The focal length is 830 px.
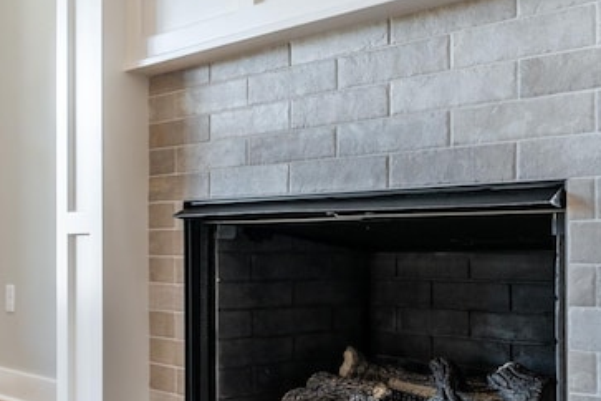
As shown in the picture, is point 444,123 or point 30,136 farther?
point 30,136

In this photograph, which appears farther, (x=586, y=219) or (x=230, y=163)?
(x=230, y=163)

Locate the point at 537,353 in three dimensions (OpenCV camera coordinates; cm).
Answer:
(53, 34, 182)

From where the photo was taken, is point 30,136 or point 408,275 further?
point 30,136

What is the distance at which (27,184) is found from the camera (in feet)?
12.0

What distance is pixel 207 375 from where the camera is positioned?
1972 mm

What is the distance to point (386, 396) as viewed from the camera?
6.30ft

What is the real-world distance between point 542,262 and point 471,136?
53cm

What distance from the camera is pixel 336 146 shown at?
5.42ft

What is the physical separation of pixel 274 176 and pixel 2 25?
99.9 inches

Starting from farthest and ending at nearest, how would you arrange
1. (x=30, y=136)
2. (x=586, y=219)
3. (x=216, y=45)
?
(x=30, y=136)
(x=216, y=45)
(x=586, y=219)

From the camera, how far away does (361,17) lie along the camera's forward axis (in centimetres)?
158

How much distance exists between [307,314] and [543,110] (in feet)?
3.20

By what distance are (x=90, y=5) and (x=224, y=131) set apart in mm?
515

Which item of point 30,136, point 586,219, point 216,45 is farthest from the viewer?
point 30,136

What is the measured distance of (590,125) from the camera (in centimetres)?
124

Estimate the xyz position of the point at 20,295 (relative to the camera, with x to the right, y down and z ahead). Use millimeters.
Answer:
(-1214, 416, 3681)

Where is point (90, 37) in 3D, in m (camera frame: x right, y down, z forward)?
(-0.52, -0.40, 2.11)

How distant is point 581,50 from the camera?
1.26m

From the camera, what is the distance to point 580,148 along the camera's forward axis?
1.25 metres

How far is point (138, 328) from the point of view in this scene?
6.82 feet

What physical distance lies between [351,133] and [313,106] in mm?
128

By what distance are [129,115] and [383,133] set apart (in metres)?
0.80
